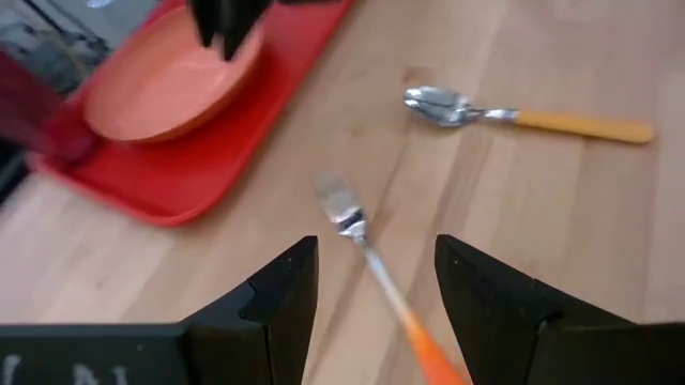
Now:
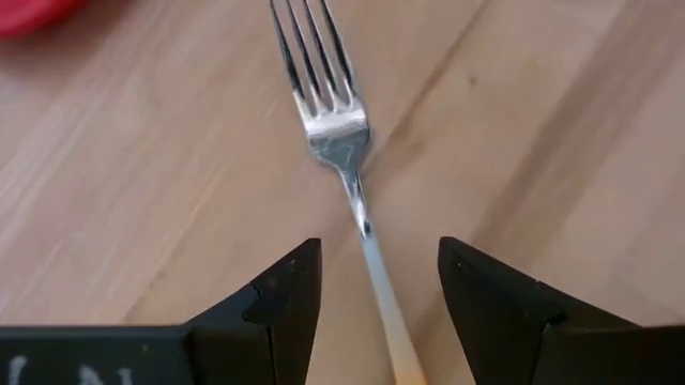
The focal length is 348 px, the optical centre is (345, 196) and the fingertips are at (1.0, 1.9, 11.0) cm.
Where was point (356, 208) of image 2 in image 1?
[365, 253]
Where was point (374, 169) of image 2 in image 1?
[370, 232]
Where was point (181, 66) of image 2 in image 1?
[272, 208]
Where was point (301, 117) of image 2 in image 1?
[328, 216]
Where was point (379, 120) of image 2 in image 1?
[368, 208]
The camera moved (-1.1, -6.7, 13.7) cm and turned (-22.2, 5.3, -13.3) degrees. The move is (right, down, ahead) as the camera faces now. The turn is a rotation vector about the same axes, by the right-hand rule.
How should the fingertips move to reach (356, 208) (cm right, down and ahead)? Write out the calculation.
In image 1: (365, 253)
Lens distortion: small
With the camera's turn undone = (365, 253) rotated by (22.2, -5.3, 13.3) degrees = (335, 117)
Disparity in y = 117 - 208 = -91 px
Pixels from centre = 117 - 196 = -79 px
Depth = (focal length * move down - pixels from centre * move ahead) / disparity = (348 * (-6.7) - (-79) * 13.7) / (-91) = (-2331.6 - (-1082.3)) / (-91) = -1249.3 / (-91) = 13.7 cm
Right of the camera = (x - centre x) * depth / focal length = (356 - 345) * 13.7 / 348 = 0.4 cm
Down from the camera = (y - centre y) * depth / focal length = (208 - 196) * 13.7 / 348 = 0.5 cm
From the fingertips = (right, down, depth) - fingertips = (0.4, 0.5, 13.7) - (1.0, 1.9, 11.0) = (-0.6, -1.4, 2.7) cm
Between the fingers? no
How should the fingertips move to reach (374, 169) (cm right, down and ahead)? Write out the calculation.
In image 1: (370, 232)
Lens distortion: small
With the camera's turn undone = (370, 232) rotated by (22.2, -5.3, 13.3) degrees = (345, 97)
Disparity in y = 97 - 169 = -72 px
Pixels from centre = 97 - 196 = -99 px
Depth = (focal length * move down - pixels from centre * move ahead) / disparity = (348 * (-6.7) - (-99) * 13.7) / (-72) = (-2331.6 - (-1356.3)) / (-72) = -975.3 / (-72) = 13.5 cm
Right of the camera = (x - centre x) * depth / focal length = (374 - 345) * 13.5 / 348 = 1.1 cm
Down from the camera = (y - centre y) * depth / focal length = (169 - 196) * 13.5 / 348 = -1.0 cm
From the fingertips = (right, down, depth) - fingertips = (1.1, -1.0, 13.5) - (1.0, 1.9, 11.0) = (0.1, -2.9, 2.5) cm
Between the fingers? no
